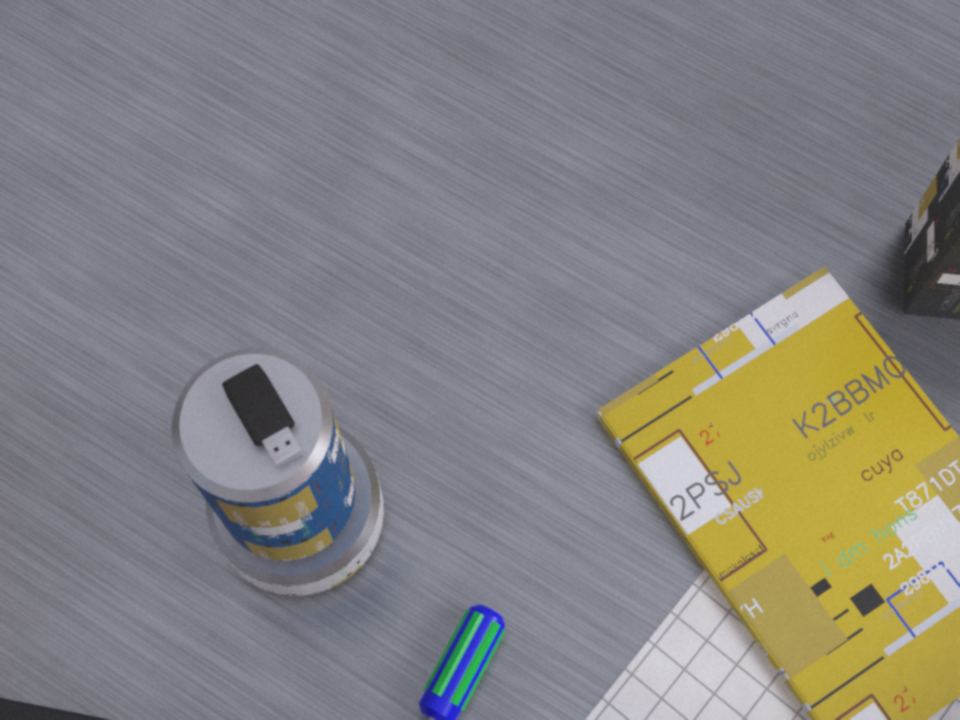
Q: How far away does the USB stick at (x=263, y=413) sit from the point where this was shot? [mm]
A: I'd estimate 601mm.
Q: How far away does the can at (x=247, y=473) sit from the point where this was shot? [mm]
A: I'd estimate 600mm.
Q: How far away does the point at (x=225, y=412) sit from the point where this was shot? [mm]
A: I'd estimate 608mm.
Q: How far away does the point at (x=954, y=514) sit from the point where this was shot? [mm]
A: I'd estimate 743mm.
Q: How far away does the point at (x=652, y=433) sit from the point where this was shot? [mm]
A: I'd estimate 757mm.
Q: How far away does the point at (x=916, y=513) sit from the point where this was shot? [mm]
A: I'd estimate 743mm.
